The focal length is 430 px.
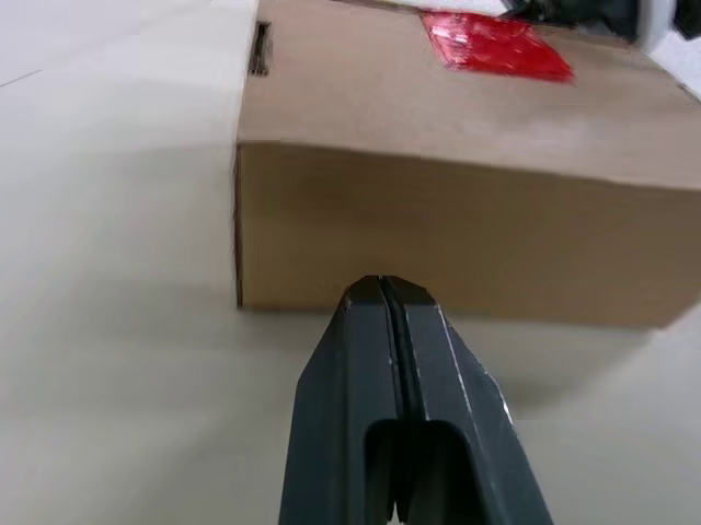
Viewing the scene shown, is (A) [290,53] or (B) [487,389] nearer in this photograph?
(B) [487,389]

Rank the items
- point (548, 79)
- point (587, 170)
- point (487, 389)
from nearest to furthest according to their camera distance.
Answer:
point (487, 389), point (587, 170), point (548, 79)

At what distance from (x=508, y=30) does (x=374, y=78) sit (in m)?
0.07

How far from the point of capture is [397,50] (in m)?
0.12

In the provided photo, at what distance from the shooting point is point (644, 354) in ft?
0.42

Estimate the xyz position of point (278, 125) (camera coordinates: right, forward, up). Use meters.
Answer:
(-0.014, 0.083, 0.027)

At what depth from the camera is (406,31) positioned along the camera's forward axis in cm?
13.5

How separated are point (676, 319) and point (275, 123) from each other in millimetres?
135

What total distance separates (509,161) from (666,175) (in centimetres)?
3.8

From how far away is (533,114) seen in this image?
10.6cm

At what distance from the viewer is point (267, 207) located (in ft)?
0.30

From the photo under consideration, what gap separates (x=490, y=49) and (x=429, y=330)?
0.11 meters

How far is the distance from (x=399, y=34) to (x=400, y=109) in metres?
0.05

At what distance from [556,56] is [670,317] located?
0.297ft

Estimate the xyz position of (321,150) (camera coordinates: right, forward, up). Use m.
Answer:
(-0.005, 0.081, 0.022)

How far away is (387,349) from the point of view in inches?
2.58

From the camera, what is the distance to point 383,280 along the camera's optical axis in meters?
0.08

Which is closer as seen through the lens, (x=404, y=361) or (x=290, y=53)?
(x=404, y=361)

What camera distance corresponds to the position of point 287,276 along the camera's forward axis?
0.10 m

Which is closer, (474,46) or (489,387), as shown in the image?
(489,387)

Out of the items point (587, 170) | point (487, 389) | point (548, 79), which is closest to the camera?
point (487, 389)

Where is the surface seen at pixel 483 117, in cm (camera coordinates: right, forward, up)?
(3.1, 10.0, 3.4)

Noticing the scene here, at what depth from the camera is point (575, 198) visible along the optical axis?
9.3 centimetres
